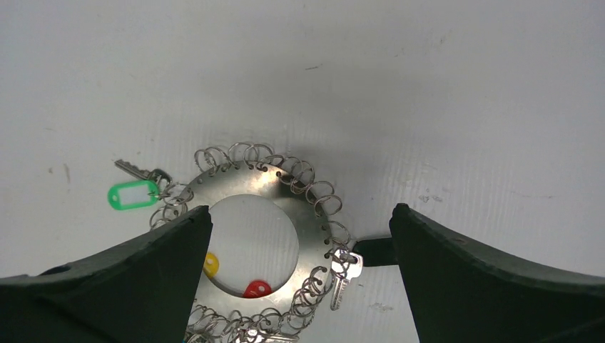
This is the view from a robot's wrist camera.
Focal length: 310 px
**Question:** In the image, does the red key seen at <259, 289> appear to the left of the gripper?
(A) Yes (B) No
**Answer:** A

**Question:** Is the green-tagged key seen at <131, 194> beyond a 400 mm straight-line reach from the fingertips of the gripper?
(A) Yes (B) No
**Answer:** B

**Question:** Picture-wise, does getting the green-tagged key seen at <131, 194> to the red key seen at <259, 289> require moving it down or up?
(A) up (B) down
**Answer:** B

